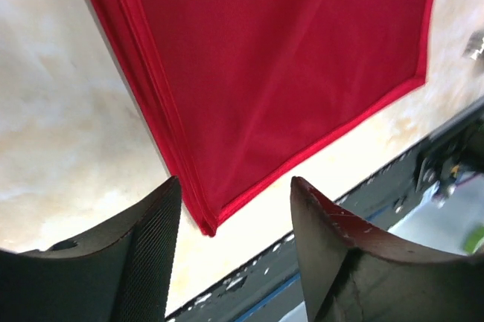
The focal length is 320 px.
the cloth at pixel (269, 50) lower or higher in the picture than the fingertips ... higher
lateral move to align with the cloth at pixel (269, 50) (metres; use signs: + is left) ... -0.019
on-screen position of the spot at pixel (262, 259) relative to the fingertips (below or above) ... below
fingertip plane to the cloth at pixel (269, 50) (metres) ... 0.078
